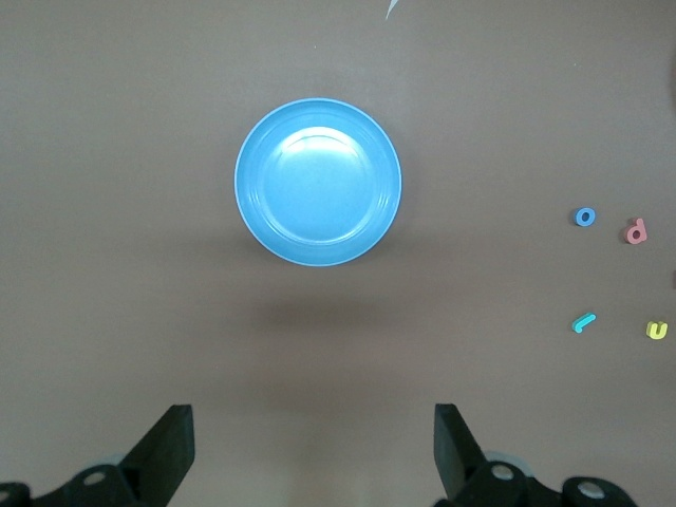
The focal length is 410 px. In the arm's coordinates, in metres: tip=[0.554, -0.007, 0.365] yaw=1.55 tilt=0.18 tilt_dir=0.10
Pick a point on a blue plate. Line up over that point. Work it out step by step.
Blue plate: at (318, 173)
Spot straight below the gripper: (326, 231)
Gap right in the picture ≈ -0.007 m
Gap up in the picture ≈ 0.072 m
Picture right, in the arm's axes = (cos(yaw), sin(yaw)) = (cos(1.55), sin(1.55)) = (0.021, 1.000)
Picture up, in the arm's axes = (-sin(yaw), cos(yaw)) = (-1.000, 0.021)
Move = gap right * picture right + gap up * picture up = -0.007 * (0.021, 1.000) + 0.072 * (-1.000, 0.021) = (-0.072, -0.005) m
Goal = tip + move = (0.554, -0.007) + (-0.072, -0.005) = (0.482, -0.012) m
Distance to move = sqrt((-0.072)^2 + (-0.005)^2) = 0.072 m
Lined up before the move (within 0.02 m)? 0.072 >= 0.02, so no
